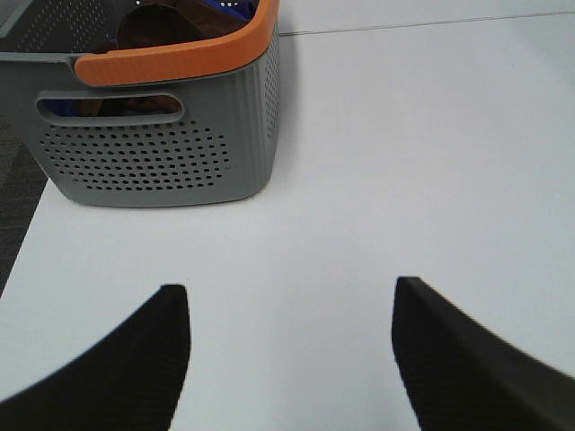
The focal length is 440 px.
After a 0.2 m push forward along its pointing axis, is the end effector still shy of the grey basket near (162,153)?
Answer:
Yes.
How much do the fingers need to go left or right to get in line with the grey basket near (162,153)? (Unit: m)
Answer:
left by 0.109
